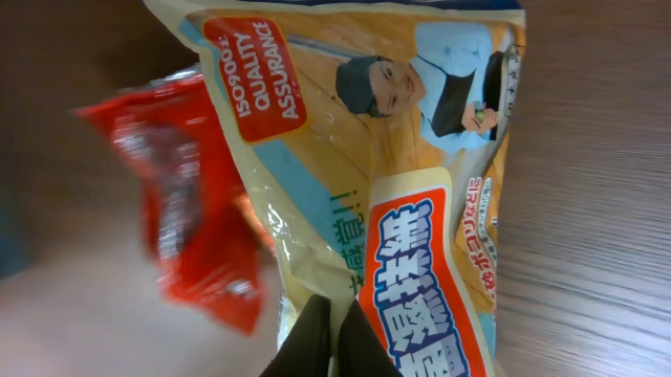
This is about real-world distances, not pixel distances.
Distance (pixel (474, 61), pixel (495, 235)):
0.079m
pixel (305, 306) depth (from camera):
0.090m
pixel (474, 61)/pixel (167, 122) farther from lens:
pixel (167, 122)
pixel (44, 25) distance from viewpoint:
0.245m
